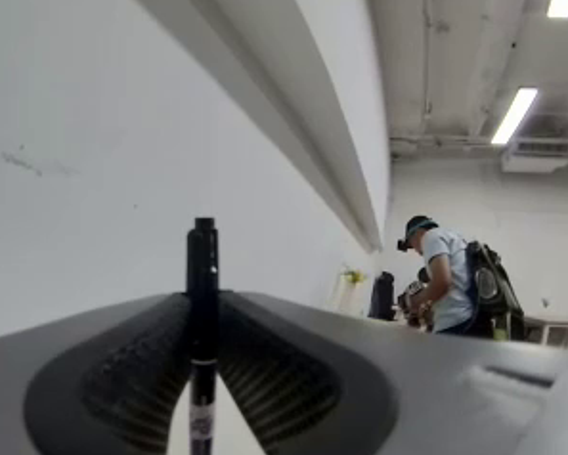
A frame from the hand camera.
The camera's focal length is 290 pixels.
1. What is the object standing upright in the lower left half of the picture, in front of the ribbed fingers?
It is a black marker with its cap on.
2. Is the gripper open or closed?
Closed, or nearly so, at the fingertips.
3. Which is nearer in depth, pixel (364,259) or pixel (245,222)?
pixel (245,222)
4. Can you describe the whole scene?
The view looks across a grey surface in a white-walled room, with dark ribbed gripper fingers and an upright black marker in the foreground. In the background on the right, a person in a light shirt and dark cap, wearing a backpack and something strapped to their head, leans over some equipment. Bright ceiling lights are visible above them.
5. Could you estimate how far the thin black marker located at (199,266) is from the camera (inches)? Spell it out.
four inches
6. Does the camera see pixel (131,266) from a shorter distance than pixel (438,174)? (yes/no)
yes
